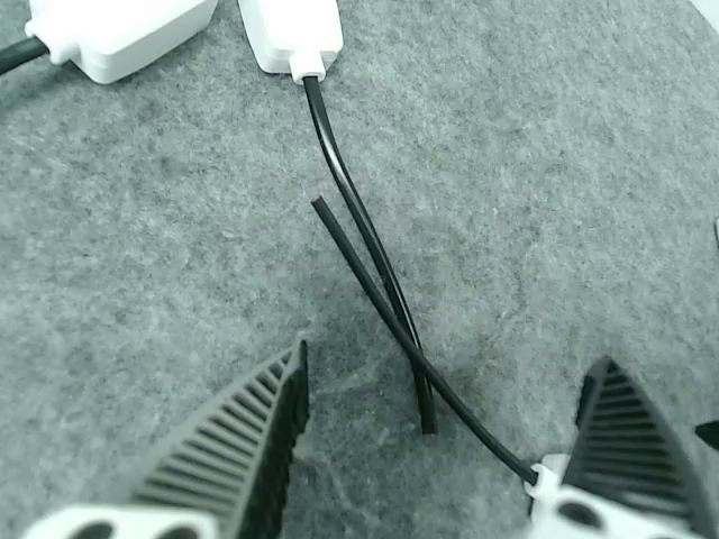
Q: Quick one: depth of the surface at <345, 517>?
A. 34 centimetres
B. 17 centimetres
A: B
Q: Please tell me the depth of the surface at <713, 373> as seen from the camera.
A. 53 centimetres
B. 103 centimetres
C. 28 centimetres
A: C
Q: Can you tell me whether the surface at <166, 222> or the surface at <484, 222> is closer to the camera?
A. the surface at <484, 222>
B. the surface at <166, 222>
A: B
Q: What's the z-distance of the surface at <312, 480> from the camera?
A. 17 centimetres
B. 10 centimetres
A: A
Q: Given 30 centimetres, is the surface at <529, 428> nearer the camera than that?
A. No
B. Yes
A: B
